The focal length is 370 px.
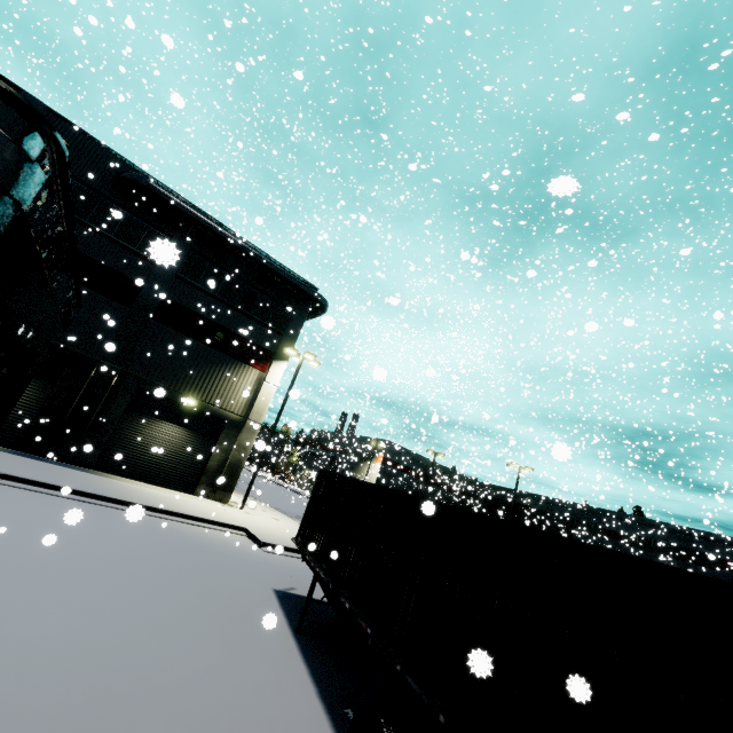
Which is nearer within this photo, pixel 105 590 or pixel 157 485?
pixel 105 590

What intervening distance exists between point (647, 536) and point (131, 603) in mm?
55753

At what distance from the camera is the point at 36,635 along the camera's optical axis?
5.39 meters

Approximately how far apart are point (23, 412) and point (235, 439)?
9.61 metres

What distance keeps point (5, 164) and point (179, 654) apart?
7.71 meters

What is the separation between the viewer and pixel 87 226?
18.2 meters

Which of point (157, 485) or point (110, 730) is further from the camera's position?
point (157, 485)

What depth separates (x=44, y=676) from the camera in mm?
4676

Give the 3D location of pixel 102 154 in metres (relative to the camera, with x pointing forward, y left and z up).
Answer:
(18.80, 13.54, 10.90)

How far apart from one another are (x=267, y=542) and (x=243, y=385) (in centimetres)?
1011

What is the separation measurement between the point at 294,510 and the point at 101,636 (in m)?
27.7

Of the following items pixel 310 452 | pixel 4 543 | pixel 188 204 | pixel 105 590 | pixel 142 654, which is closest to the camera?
pixel 142 654

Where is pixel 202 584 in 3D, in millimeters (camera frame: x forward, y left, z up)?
(9273, 4159, -5521)

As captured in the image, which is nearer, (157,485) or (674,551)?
(157,485)

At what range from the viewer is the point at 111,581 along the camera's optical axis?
7832 millimetres

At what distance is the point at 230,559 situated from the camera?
12133mm

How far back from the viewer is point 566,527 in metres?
45.7

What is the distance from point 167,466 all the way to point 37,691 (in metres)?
17.0

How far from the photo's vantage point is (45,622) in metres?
5.73

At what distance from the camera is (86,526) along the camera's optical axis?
10.6 meters

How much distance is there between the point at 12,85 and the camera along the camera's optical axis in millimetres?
16812

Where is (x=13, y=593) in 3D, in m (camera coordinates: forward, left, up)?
(6.19, 5.97, -3.84)

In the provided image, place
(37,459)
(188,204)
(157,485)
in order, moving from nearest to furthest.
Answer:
(37,459)
(157,485)
(188,204)
